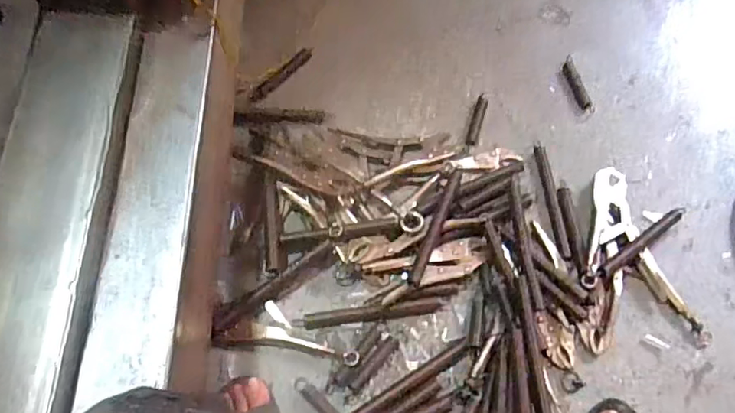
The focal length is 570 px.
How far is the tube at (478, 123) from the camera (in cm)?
98.6
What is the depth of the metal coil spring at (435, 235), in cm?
87.0
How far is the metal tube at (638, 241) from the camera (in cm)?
87.9
